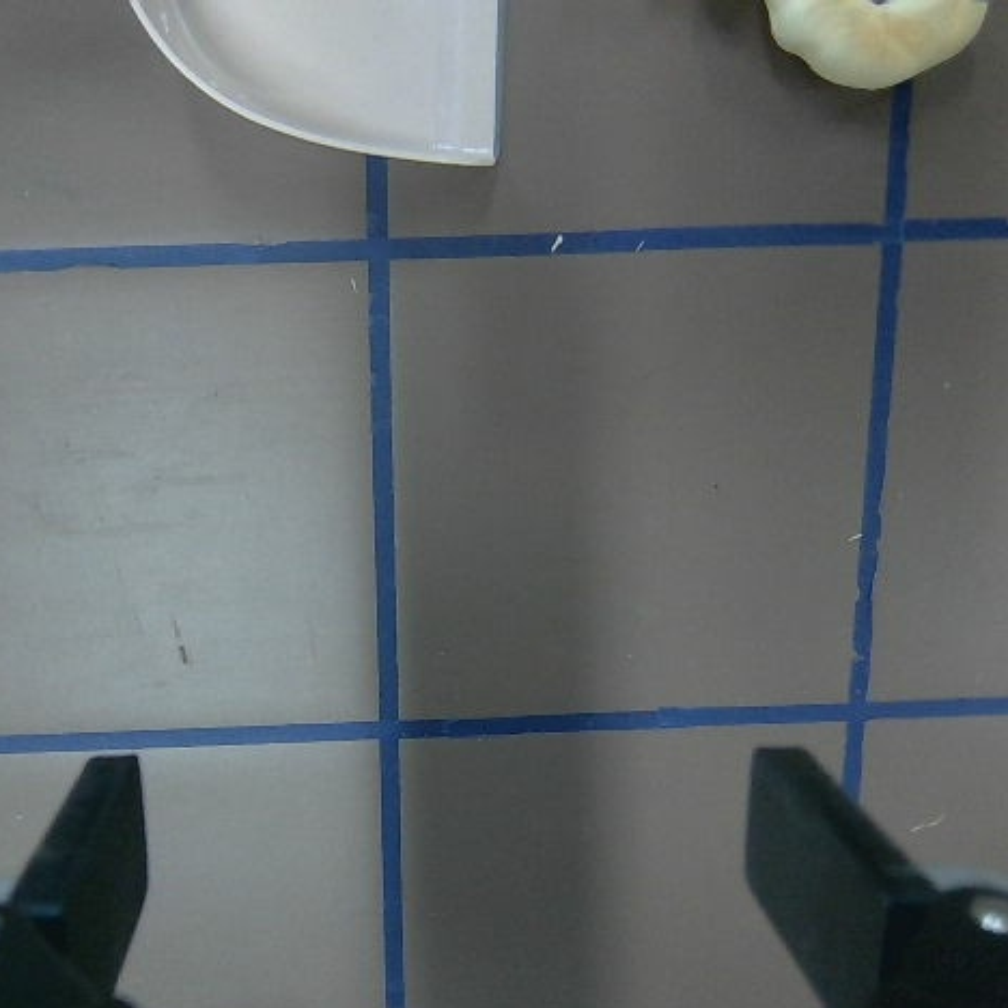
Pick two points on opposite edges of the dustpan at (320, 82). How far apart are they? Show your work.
Physical size ≈ 13.4 cm
Endpoints: (194, 82), (498, 82)
Apparent size = 498 − 194 = 304 px
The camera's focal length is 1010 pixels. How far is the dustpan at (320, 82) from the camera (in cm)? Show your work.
Depth = focal length × physical size / apparent size = 1010 × 13.4 / 304 = 44.5 cm
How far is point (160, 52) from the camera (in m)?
0.446
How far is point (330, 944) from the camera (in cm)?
53.7
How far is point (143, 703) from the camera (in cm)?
50.8
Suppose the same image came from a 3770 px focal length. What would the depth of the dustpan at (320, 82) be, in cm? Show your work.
Depth = focal length × physical size / apparent size = 3770 × 13.4 / 304 = 166.2 cm
